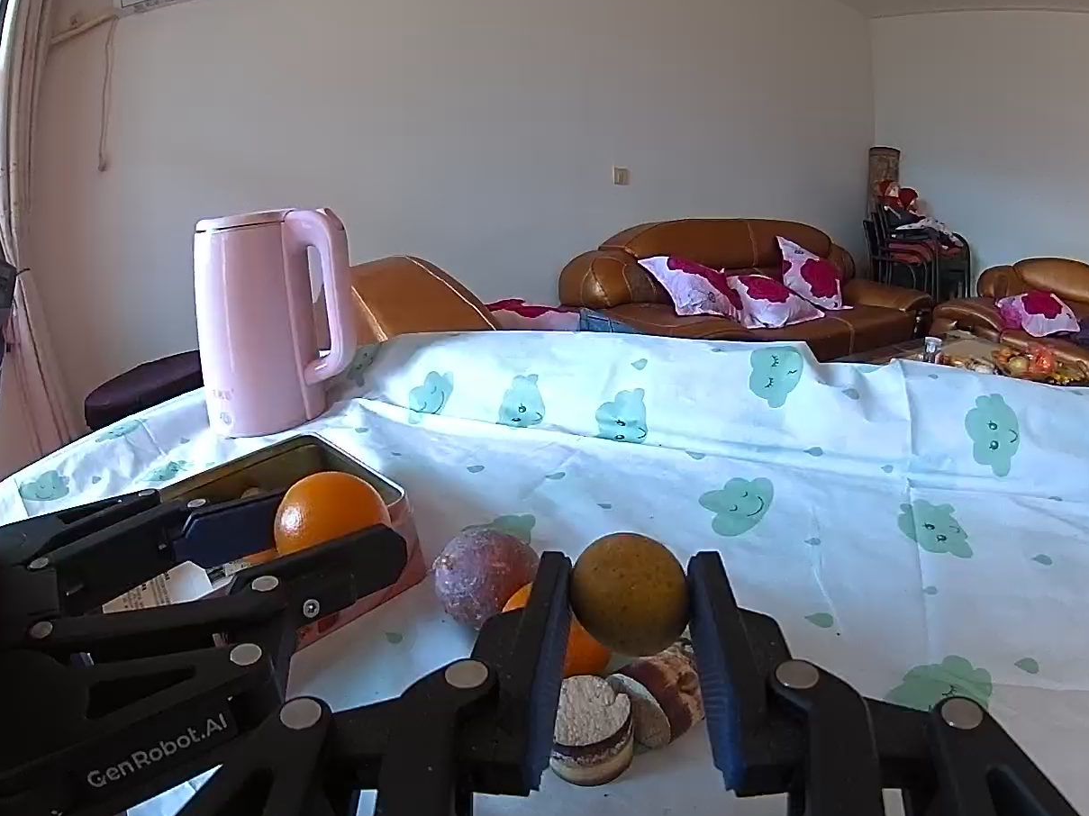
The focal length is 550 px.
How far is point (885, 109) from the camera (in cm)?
367.8
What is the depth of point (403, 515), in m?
0.261
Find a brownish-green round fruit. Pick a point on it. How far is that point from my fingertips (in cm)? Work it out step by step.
Where the fingertips would meet: at (629, 577), depth ~ 12.9 cm
Brownish-green round fruit: at (630, 591), depth ~ 10.8 cm
Forward = object depth - fingertip depth = 10.8 - 12.9 = -2.1 cm
Right of the fingertips ~ 0.0 cm
Down from the fingertips ~ -0.3 cm
Distance = sqrt(forward**2 + right**2 + down**2) = sqrt((-2.1)**2 + 0.0**2 + (-0.3)**2) = 2.1 cm
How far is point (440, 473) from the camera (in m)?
0.387
